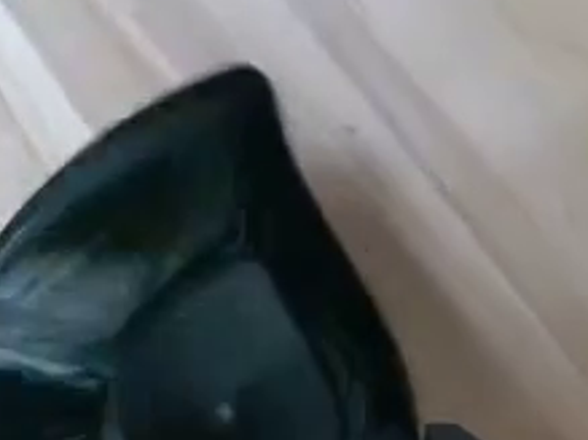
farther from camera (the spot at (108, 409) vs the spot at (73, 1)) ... The spot at (73, 1).
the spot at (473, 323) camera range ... 5.6 in.
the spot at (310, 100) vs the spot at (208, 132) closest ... The spot at (208, 132).
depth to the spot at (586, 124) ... 5.5 in.
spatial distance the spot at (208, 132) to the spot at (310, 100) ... 1.1 in.
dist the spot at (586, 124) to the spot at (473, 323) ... 1.4 in.
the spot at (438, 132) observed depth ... 5.8 in.
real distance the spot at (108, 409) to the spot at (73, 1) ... 3.4 in.
